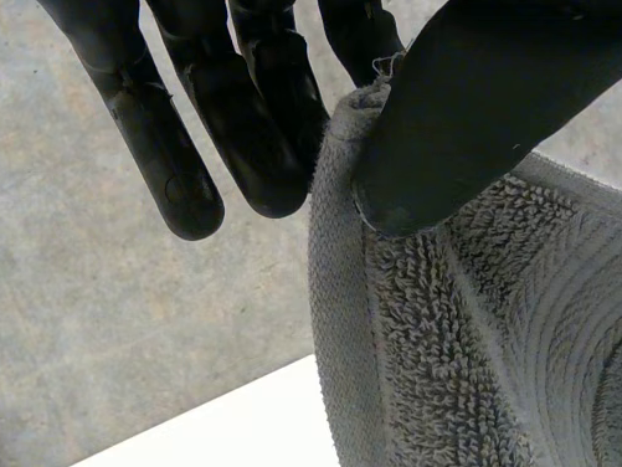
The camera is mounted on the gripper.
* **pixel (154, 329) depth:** 0.666 m
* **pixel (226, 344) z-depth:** 0.690 m
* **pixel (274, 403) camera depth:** 0.619 m
